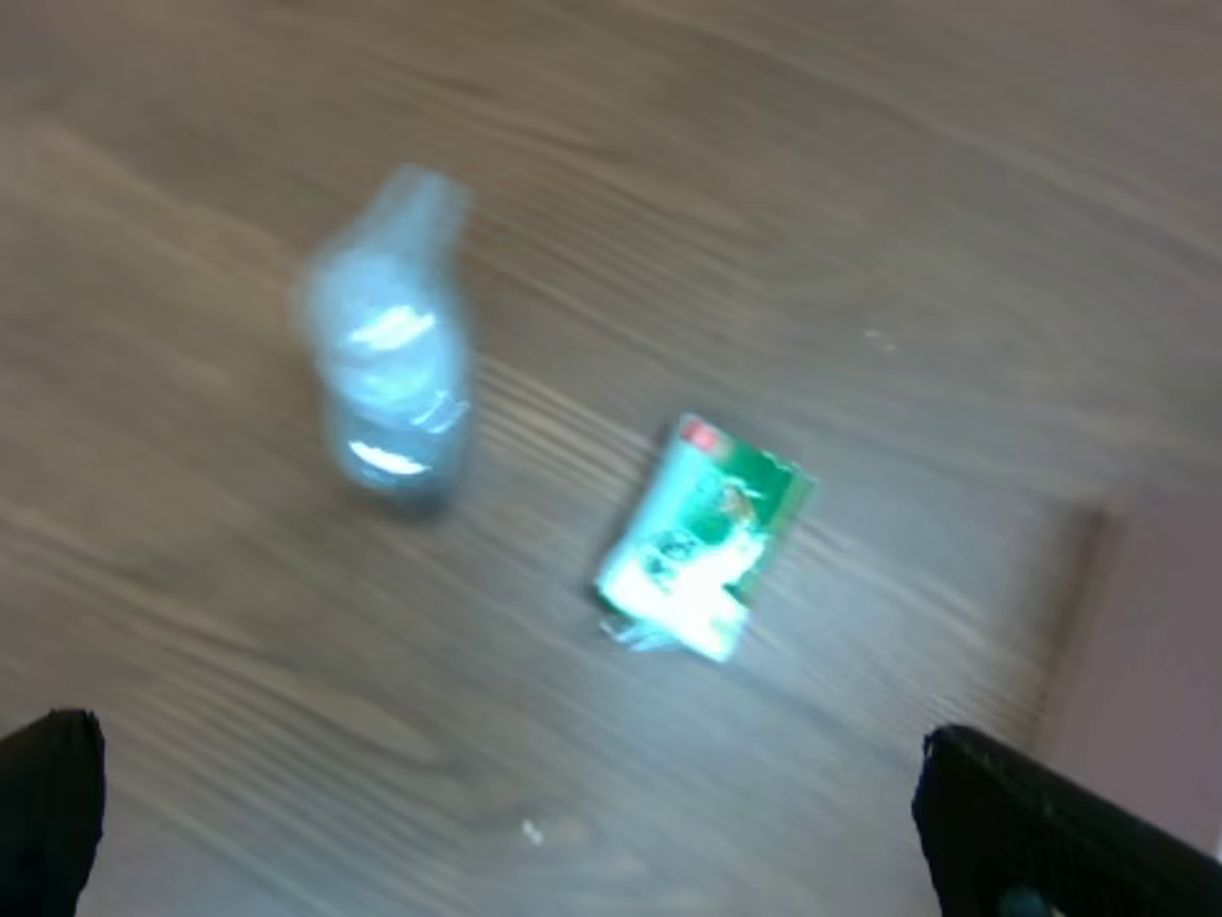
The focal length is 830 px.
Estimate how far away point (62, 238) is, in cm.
39.6
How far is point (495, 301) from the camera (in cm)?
38.9
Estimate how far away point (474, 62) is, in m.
0.414
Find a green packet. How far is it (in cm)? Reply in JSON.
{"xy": [706, 533], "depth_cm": 34.0}
